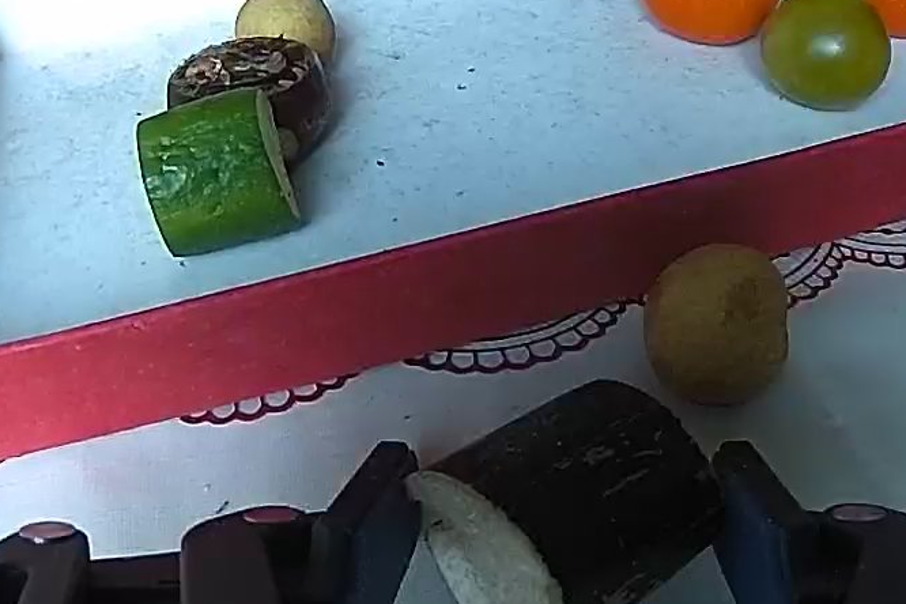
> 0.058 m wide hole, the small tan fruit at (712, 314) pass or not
Yes
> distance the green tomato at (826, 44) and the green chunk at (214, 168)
Approximately 0.152 m
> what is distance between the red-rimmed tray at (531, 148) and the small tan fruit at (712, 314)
Approximately 0.091 m
